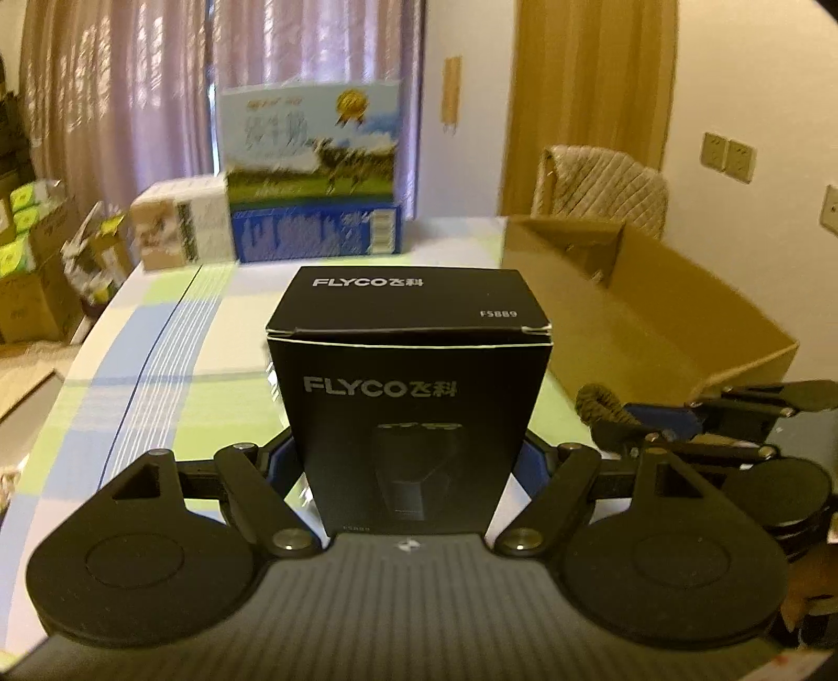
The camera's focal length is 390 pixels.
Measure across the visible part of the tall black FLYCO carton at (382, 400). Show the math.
Physical size: about 6.8 cm
Edges: (284, 402), (536, 397)
Size in pixels = sqrt((536 - 284)^2 + (402 - 397)^2) = 252 px
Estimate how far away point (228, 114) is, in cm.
47.5
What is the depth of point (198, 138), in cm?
127.3
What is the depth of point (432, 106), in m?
1.241
